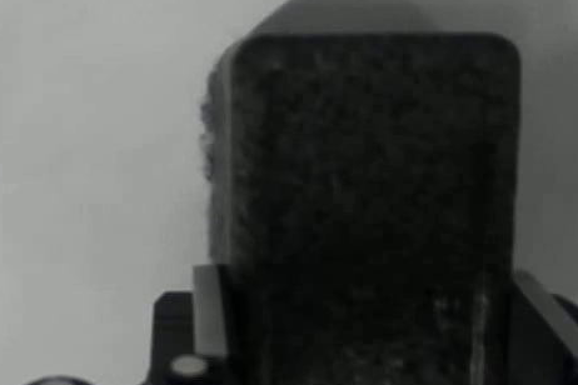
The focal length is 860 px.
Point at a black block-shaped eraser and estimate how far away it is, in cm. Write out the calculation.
Location: (370, 178)
Opposite edges: (225, 274), (508, 274)
Size in the image = 508 − 225 = 283 px
True size ≈ 4.9 cm
Depth = focal length × true size ÷ size in the image = 860 × 4.9 ÷ 283 = 14.9 cm
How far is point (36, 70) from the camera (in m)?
0.175
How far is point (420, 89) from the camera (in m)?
0.145
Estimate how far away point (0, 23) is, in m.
0.173
